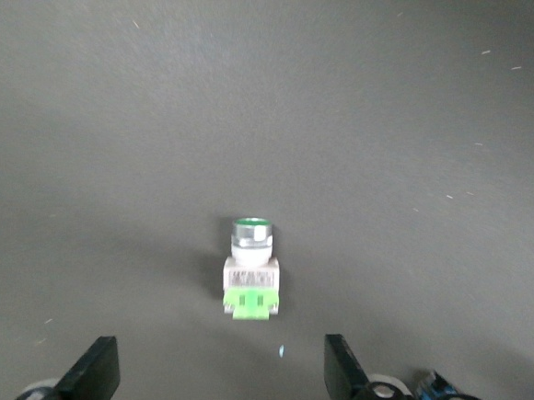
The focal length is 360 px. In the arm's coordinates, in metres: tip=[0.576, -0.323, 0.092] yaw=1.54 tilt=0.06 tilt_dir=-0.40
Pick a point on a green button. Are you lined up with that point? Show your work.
Green button: pixel (251, 270)
Where the gripper would land: (231, 302)
Offset right in the image ≈ 0.013 m
Offset up in the image ≈ 0.021 m
Image right, in the arm's axes = (cos(yaw), sin(yaw)) = (cos(1.54), sin(1.54)) = (0.031, 1.000)
Image up, in the arm's axes = (-sin(yaw), cos(yaw)) = (-1.000, 0.031)
Move = offset right × image right + offset up × image up = 0.013 × (0.031, 1.000) + 0.021 × (-1.000, 0.031) = (-0.021, 0.014) m
Target = tip + move = (0.576, -0.323) + (-0.021, 0.014) = (0.555, -0.309) m
Distance to move = √((-0.021)² + 0.014²) = 0.025 m
Lined up (within 0.02 m)? 0.025 ≥ 0.02, so no
